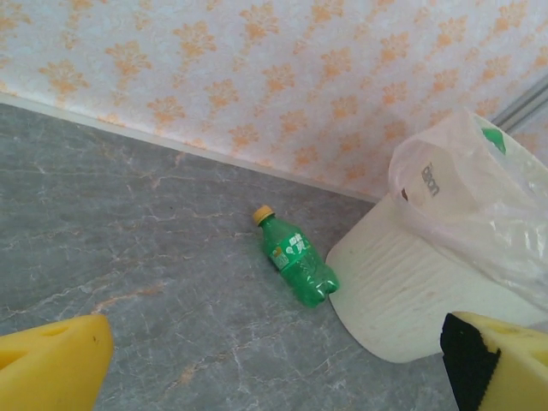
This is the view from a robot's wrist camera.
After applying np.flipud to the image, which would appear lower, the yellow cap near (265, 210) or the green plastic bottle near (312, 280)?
The yellow cap

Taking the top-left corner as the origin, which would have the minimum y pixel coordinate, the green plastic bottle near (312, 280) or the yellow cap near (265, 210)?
The yellow cap

